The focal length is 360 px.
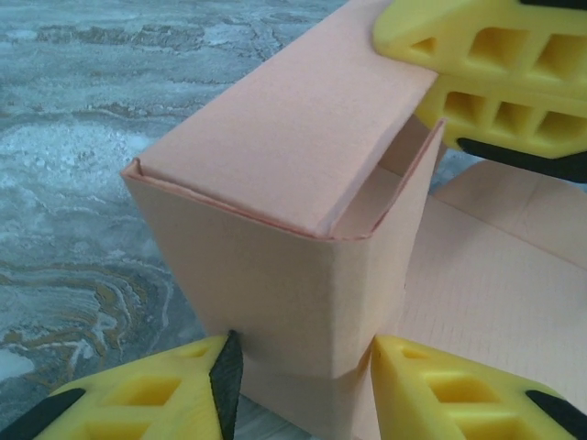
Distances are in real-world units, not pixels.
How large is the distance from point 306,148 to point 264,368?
65 millimetres

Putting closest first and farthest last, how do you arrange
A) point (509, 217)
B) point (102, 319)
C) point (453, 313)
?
point (102, 319)
point (453, 313)
point (509, 217)

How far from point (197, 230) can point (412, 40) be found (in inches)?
2.73

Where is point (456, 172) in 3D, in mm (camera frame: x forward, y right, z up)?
(251, 111, 33)

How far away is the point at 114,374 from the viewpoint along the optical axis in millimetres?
69

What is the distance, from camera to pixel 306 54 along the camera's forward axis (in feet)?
0.30

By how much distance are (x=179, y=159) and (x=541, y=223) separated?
0.705ft

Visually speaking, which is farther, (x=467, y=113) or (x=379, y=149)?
(x=467, y=113)

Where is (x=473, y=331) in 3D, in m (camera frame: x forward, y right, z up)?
(0.164, 0.081, -0.051)

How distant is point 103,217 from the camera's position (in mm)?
166

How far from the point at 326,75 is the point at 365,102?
13 millimetres

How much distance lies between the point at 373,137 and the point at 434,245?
14.2 cm

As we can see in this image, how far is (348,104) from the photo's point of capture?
7.7cm

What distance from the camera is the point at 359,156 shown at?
0.07 m

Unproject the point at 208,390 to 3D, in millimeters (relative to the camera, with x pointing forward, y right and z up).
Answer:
(67, -17, -32)

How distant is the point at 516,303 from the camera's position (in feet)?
0.58

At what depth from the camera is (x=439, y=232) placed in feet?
0.67

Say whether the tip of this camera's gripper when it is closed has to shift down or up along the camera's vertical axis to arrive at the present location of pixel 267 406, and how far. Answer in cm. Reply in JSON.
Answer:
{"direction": "down", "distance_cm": 3.1}

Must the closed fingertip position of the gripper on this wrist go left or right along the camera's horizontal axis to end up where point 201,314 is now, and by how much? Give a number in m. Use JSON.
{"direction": "left", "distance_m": 0.027}

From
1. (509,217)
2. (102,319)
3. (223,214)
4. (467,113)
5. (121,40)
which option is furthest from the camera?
(121,40)

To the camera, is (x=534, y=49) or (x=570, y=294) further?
(x=570, y=294)

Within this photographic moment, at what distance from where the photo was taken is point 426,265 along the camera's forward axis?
0.610ft

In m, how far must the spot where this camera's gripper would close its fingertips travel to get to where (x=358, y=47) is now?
0.08

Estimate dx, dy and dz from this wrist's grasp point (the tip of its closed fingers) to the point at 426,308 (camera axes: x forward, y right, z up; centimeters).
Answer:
(7.6, 5.9, -0.6)

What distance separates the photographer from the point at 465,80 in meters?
0.09

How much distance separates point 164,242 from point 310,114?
0.134 feet

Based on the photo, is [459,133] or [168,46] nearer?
[459,133]
